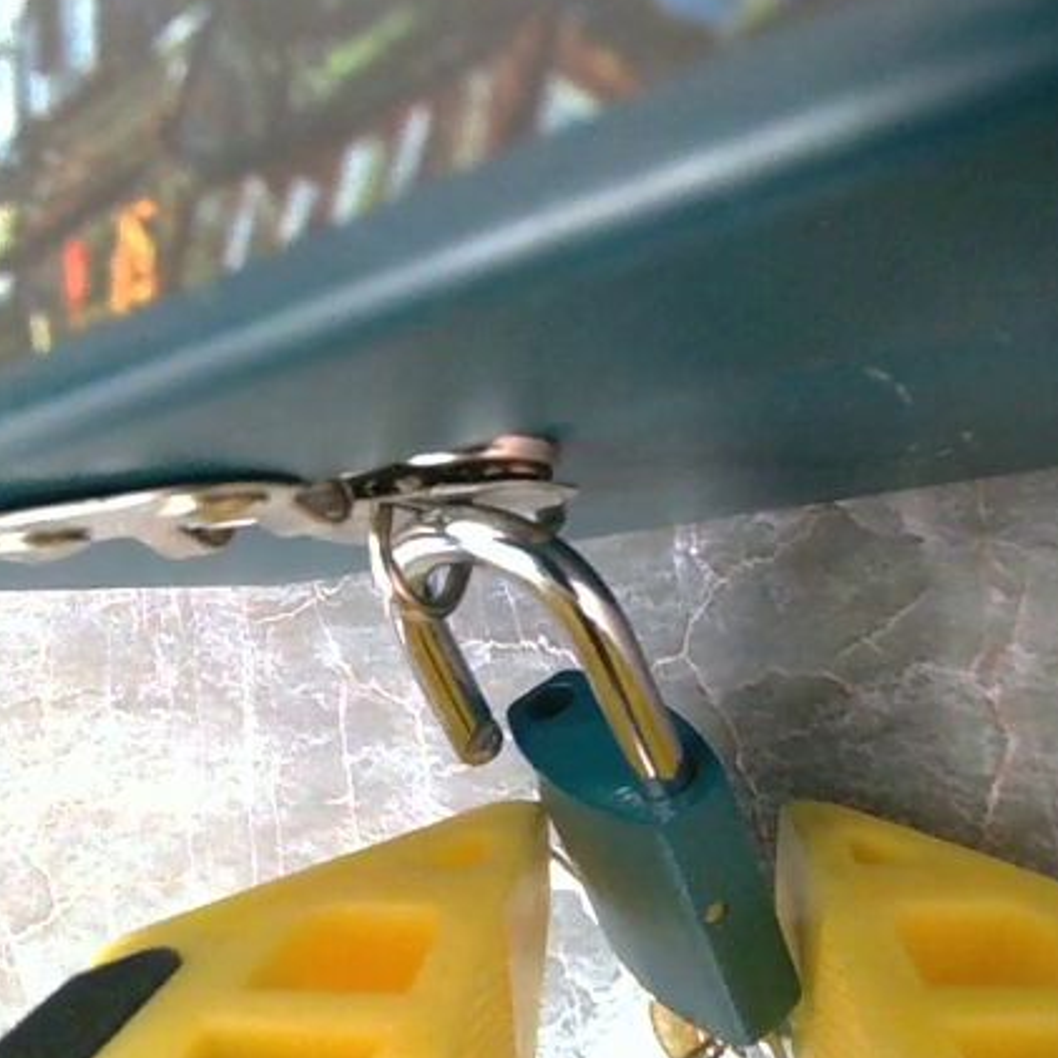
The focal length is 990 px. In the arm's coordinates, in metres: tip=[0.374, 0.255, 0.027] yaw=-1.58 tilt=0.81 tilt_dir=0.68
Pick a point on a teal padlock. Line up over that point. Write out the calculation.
Teal padlock: pixel (649, 848)
Where the gripper would land: (667, 843)
Error right in the picture ≈ 0.010 m
Error up in the picture ≈ 0.005 m
Picture right, in the arm's axes = (cos(yaw), sin(yaw)) = (cos(-1.58), sin(-1.58)) = (-0.009, -1.000)
Picture up, in the arm's axes = (-sin(yaw), cos(yaw)) = (1.000, -0.009)
Move = error right × picture right + error up × picture up = 0.010 × (-0.009, -1.000) + 0.005 × (1.000, -0.009) = (0.005, -0.010) m
Goal = tip + move = (0.374, 0.255) + (0.005, -0.010) = (0.379, 0.245) m
Distance to move = √(0.005² + (-0.010)²) = 0.011 m
Lined up already (within 0.02 m)? 0.011 < 0.02, so yes
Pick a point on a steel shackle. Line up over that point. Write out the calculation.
Steel shackle: pixel (579, 596)
Where the gripper would land: (667, 843)
Error right in the picture ≈ 0.012 m (measured in the arm's xy plane; from this camera angle, the point appears left of the landing spot)
Error up in the picture ≈ 0.023 m
Picture right, in the arm's axes = (cos(yaw), sin(yaw)) = (cos(-1.58), sin(-1.58)) = (-0.009, -1.000)
Picture up, in the arm's axes = (-sin(yaw), cos(yaw)) = (1.000, -0.009)
Move = error right × picture right + error up × picture up = 0.012 × (-0.009, -1.000) + 0.023 × (1.000, -0.009) = (0.023, -0.012) m
Goal = tip + move = (0.374, 0.255) + (0.023, -0.012) = (0.397, 0.243) m
Distance to move = √(0.023² + (-0.012)²) = 0.026 m
Lined up already (within 0.02 m)? 0.026 ≥ 0.02, so no
